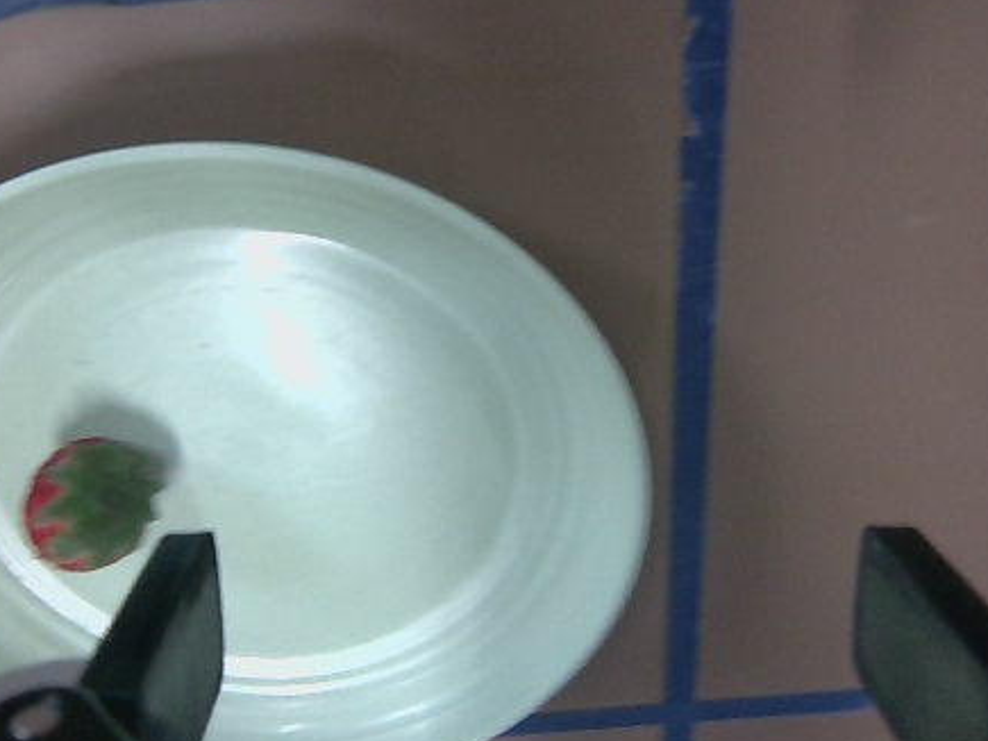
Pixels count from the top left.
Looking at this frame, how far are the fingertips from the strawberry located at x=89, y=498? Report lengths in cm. 13.2 cm
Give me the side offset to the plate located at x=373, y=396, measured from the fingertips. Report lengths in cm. left 3.4 cm
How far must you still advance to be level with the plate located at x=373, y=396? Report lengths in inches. 4.0 in
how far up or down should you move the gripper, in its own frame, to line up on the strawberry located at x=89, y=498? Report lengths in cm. down 2.7 cm
